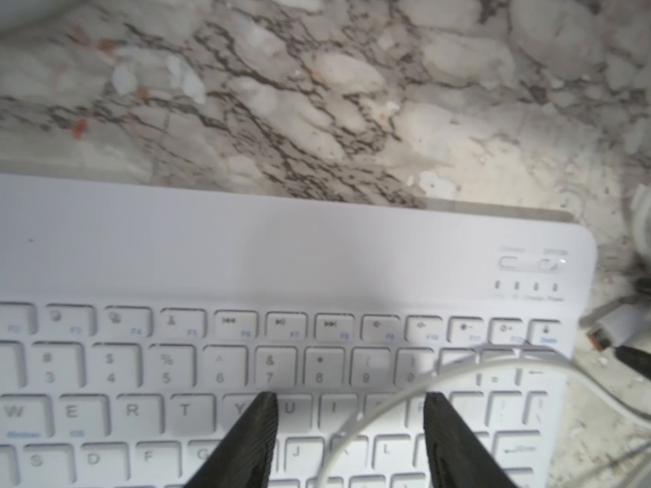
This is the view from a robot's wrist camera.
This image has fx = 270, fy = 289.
Give me the depth of the plug at pixel column 621, row 327.
108 mm
Give me the depth of the white wireless keyboard at pixel column 250, row 261.
96 mm
Give me the depth of the surface at column 87, row 75.
91 mm
Give me the depth of the surface at column 36, row 367.
97 mm
Give me the depth of the surface at column 167, row 358.
98 mm
